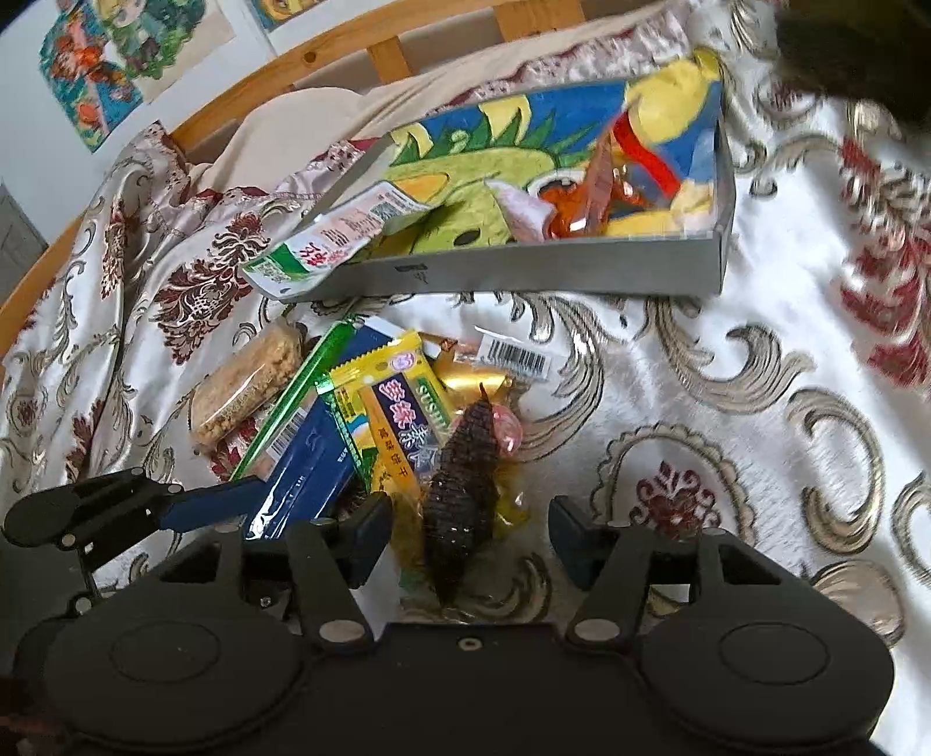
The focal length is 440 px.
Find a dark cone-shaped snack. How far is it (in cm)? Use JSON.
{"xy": [460, 499], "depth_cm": 16.1}
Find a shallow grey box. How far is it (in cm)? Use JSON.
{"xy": [690, 263], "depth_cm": 16.3}
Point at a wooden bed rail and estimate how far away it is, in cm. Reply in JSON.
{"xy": [276, 79], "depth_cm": 48.8}
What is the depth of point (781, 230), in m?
0.18
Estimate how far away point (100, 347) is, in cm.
37.8
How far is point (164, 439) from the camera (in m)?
0.29
